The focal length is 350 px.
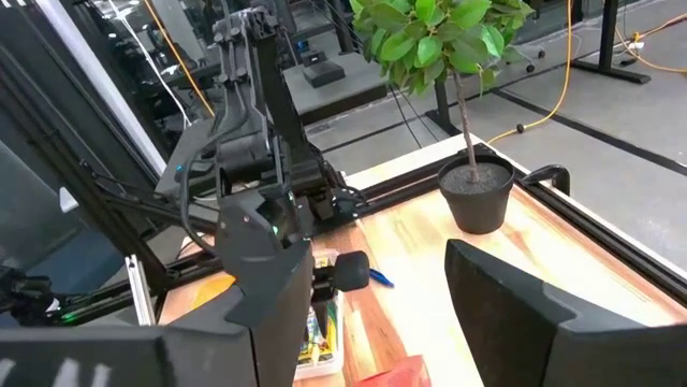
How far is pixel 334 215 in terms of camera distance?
731 millimetres

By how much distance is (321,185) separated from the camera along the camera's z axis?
666 millimetres

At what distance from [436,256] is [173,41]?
12.146 ft

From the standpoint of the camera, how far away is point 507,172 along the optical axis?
1.868ft

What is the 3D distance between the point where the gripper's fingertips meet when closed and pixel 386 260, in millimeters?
516

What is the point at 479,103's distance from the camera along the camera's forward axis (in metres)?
3.14

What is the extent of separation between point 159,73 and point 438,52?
12.321ft

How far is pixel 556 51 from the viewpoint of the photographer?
346.7cm

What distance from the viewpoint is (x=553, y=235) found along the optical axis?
54.9 cm

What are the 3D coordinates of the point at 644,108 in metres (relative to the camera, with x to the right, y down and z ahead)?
(1.967, -0.571, 2.315)

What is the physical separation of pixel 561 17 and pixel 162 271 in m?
4.26

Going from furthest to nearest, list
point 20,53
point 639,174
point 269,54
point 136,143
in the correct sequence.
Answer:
point 136,143 > point 20,53 > point 639,174 > point 269,54

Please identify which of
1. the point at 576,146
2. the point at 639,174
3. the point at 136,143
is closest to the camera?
the point at 639,174

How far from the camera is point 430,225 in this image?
656 mm

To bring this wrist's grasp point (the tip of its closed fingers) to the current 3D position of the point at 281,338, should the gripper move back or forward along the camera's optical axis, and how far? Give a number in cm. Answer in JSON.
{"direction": "back", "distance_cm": 3.6}

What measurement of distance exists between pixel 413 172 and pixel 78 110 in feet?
10.19

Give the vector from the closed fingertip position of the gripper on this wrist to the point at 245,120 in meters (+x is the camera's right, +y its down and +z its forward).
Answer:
(-0.129, -0.100, 0.282)

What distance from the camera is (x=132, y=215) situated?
66.5 centimetres

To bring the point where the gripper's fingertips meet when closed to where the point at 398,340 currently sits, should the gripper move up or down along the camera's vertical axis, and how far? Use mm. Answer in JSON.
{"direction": "down", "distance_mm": 183}

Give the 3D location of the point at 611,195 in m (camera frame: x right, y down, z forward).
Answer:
(1.320, 0.008, 1.752)

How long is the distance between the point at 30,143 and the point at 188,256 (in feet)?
1.14

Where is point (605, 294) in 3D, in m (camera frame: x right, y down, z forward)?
(0.330, 0.130, 0.447)

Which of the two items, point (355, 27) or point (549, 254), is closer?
point (355, 27)

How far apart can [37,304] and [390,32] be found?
823mm

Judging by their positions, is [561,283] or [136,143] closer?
[561,283]

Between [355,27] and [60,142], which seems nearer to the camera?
[355,27]

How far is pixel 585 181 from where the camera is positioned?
6.220ft
